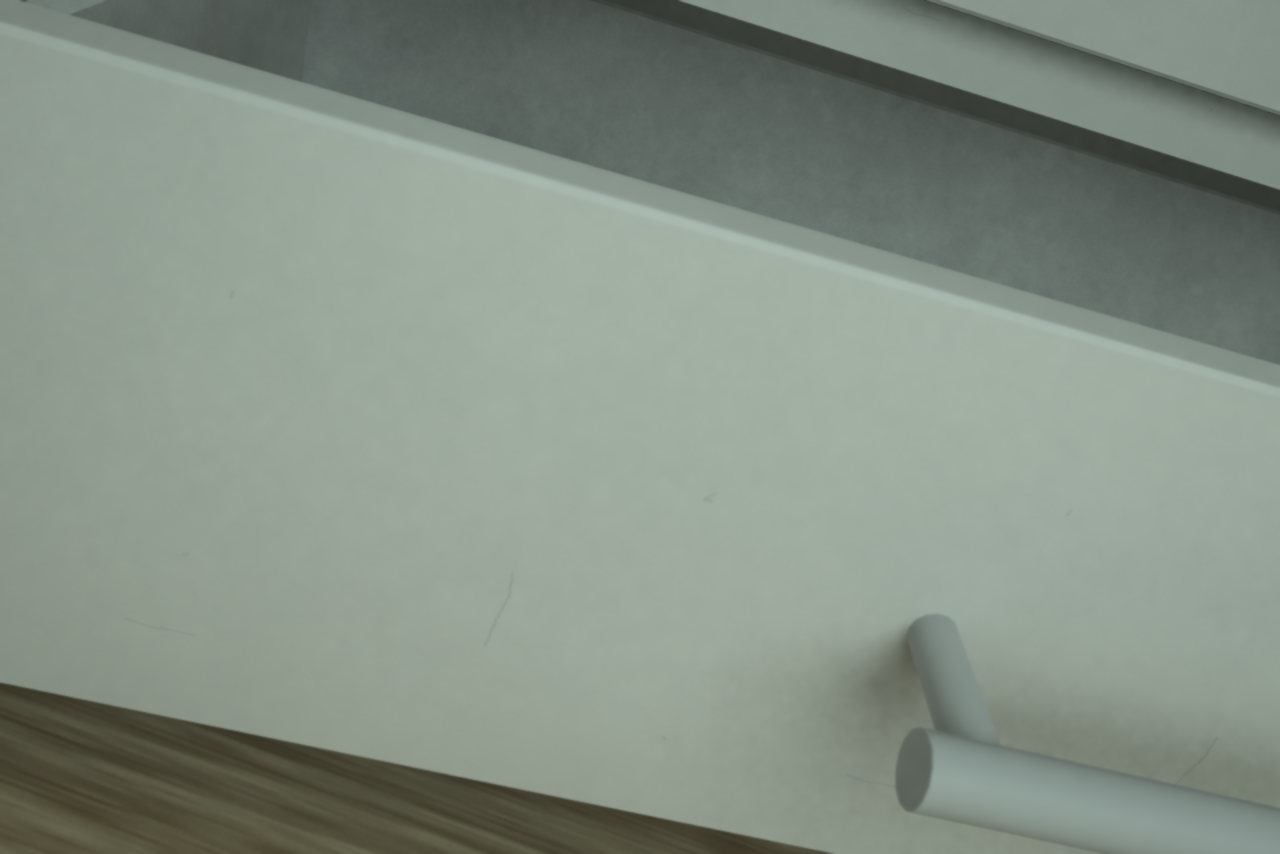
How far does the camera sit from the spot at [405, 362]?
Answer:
146 millimeters.
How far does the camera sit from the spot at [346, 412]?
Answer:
150 millimeters.
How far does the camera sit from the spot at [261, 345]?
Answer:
145 millimeters.
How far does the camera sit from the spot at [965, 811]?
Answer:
139 millimeters.
